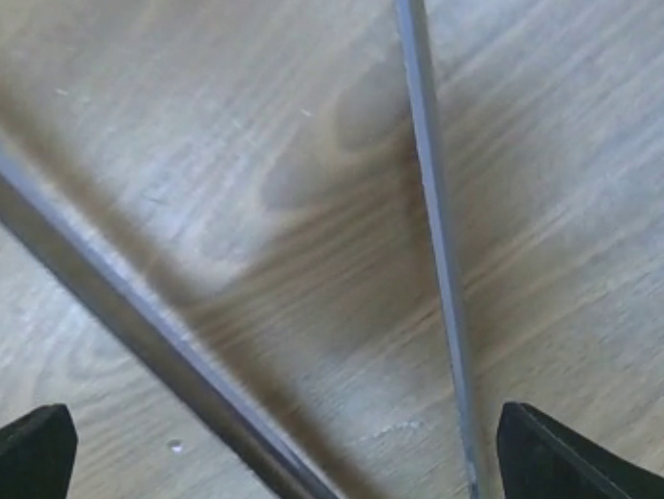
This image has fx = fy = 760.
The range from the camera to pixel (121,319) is 196 millimetres.
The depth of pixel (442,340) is 186 millimetres.
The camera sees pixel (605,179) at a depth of 174 millimetres.
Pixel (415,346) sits 187 millimetres from the camera.
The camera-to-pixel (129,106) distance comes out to 184 millimetres.
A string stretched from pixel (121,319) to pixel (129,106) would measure 54 millimetres.
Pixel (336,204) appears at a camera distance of 183 millimetres.
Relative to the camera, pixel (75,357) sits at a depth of 200 millimetres.
